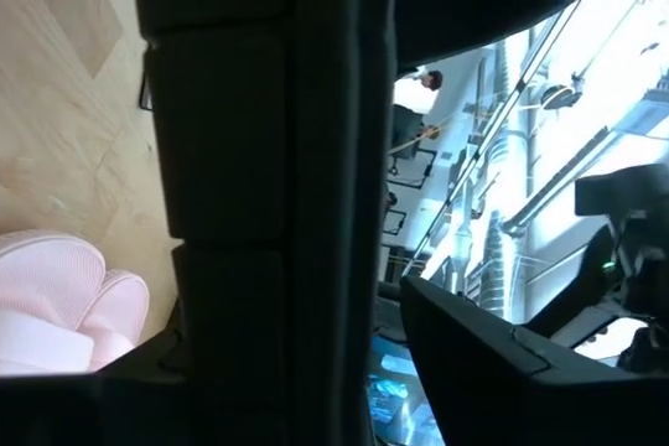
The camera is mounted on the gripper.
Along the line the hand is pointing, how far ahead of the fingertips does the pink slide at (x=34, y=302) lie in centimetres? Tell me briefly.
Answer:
Close to 10.2 cm.
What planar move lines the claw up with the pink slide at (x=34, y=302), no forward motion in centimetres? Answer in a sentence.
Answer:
Shift 16.1 cm to the left and 6.3 cm down.
